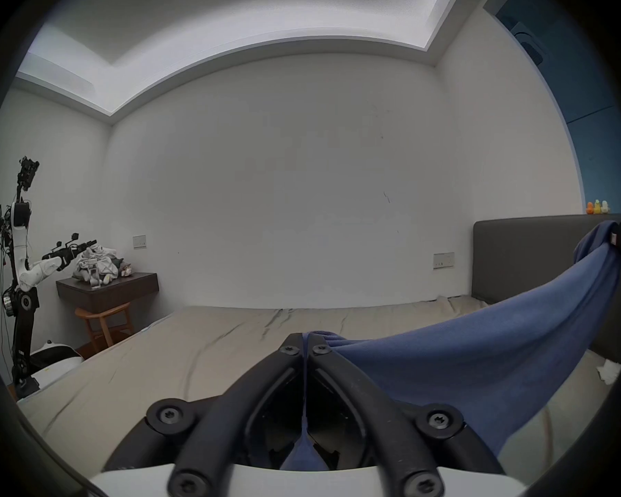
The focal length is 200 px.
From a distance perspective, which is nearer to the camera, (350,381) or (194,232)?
(350,381)

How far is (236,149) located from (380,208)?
95.2 cm

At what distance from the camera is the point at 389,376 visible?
0.127 m

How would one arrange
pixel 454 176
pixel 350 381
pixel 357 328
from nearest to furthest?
1. pixel 350 381
2. pixel 357 328
3. pixel 454 176

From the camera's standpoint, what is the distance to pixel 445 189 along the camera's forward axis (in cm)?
103.7

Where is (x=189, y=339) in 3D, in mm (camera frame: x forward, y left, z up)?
(726, 553, -420)

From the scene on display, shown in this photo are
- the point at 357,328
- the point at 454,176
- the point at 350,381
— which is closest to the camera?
the point at 350,381

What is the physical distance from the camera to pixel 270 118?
1053mm

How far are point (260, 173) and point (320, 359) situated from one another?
3.795 ft

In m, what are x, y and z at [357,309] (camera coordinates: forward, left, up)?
(1.084, -0.272, -0.352)

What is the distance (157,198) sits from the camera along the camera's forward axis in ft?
3.673

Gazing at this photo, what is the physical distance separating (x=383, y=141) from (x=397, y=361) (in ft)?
4.066

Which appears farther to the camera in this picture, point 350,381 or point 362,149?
point 362,149

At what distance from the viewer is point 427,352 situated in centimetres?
12.7

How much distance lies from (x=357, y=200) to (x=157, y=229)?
1389mm

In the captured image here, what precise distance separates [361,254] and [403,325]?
459mm

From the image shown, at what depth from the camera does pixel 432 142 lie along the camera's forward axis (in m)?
1.016

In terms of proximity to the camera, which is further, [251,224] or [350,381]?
[251,224]

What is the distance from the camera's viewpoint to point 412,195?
1.054 meters

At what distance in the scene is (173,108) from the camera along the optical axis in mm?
1057

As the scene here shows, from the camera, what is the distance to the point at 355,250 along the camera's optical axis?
3.587ft

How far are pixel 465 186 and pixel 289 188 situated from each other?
1.182 meters

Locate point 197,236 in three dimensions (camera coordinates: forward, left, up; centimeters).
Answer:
(112.6, 73.0, 8.0)
